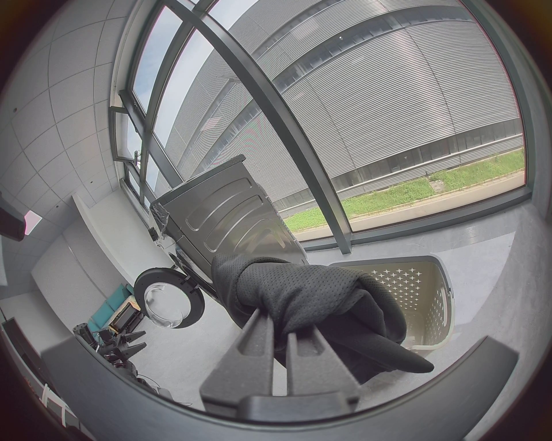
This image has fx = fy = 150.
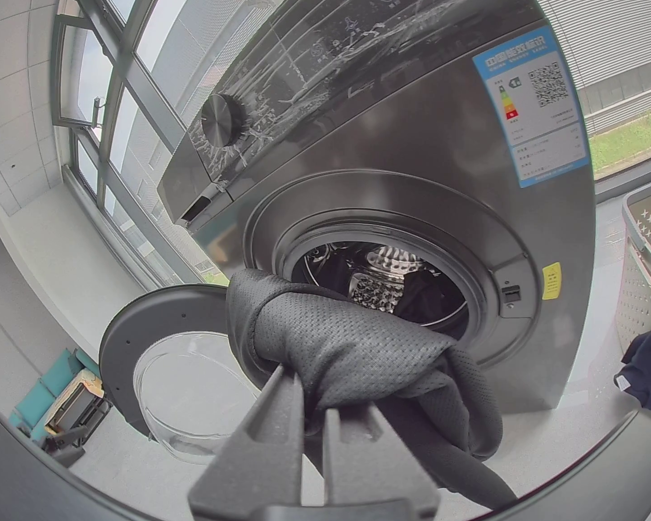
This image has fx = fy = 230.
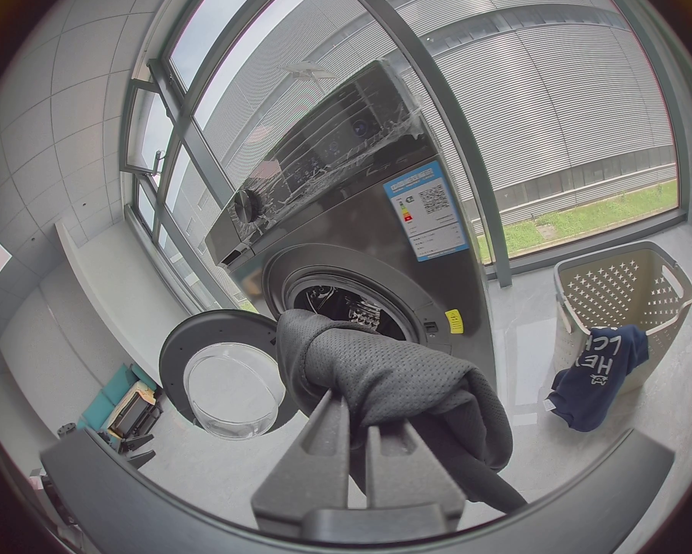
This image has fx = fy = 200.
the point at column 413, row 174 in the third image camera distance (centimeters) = 19
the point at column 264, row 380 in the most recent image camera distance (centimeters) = 46
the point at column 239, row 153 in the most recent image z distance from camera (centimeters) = 117
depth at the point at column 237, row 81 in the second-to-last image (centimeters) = 18
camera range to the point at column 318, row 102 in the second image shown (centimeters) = 17
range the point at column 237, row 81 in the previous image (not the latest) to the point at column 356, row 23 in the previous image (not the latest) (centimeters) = 13
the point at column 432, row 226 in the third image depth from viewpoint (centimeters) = 22
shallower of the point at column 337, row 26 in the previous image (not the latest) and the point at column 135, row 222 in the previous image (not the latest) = point at column 337, row 26 in the previous image (not the latest)
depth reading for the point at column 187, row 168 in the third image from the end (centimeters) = 148
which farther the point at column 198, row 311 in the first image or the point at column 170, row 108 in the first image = point at column 170, row 108 in the first image
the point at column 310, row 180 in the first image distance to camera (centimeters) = 76
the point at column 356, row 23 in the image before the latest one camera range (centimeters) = 11
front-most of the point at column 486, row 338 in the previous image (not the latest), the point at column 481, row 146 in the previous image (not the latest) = point at column 481, row 146 in the previous image (not the latest)
